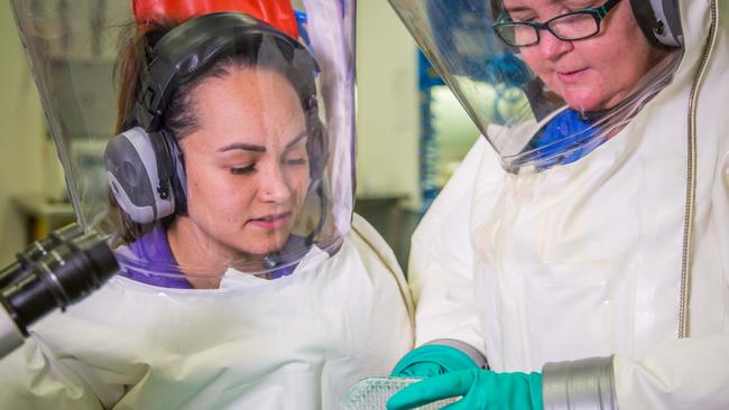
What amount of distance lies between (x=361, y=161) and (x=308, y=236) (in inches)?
101

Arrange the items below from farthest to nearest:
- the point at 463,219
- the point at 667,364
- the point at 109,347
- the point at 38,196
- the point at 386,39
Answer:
1. the point at 386,39
2. the point at 38,196
3. the point at 463,219
4. the point at 109,347
5. the point at 667,364

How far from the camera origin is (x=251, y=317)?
913mm

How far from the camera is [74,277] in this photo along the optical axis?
0.49 metres

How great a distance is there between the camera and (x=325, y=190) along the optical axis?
98 cm

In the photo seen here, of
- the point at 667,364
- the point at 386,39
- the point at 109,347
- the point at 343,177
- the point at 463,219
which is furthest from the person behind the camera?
the point at 386,39

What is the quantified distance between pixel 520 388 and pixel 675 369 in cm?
16

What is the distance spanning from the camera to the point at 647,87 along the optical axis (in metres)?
0.86

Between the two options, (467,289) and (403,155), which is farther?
(403,155)

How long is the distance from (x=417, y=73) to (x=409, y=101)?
14cm

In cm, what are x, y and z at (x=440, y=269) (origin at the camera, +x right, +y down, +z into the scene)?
(13, 11, 118)

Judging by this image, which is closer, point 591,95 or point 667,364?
point 667,364

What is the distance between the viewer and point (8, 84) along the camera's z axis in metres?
2.35

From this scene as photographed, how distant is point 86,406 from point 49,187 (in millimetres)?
2021

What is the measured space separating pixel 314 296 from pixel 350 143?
0.23 metres

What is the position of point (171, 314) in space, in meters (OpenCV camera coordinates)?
(-0.25, 0.14, 0.88)

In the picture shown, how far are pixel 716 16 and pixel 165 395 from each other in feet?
2.70

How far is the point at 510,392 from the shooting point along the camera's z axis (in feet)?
2.42

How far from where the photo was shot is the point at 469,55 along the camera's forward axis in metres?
1.00

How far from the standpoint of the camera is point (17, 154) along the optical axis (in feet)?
7.89

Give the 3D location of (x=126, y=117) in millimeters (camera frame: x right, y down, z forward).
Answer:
(-308, -114, 875)

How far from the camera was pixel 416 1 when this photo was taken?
99 cm
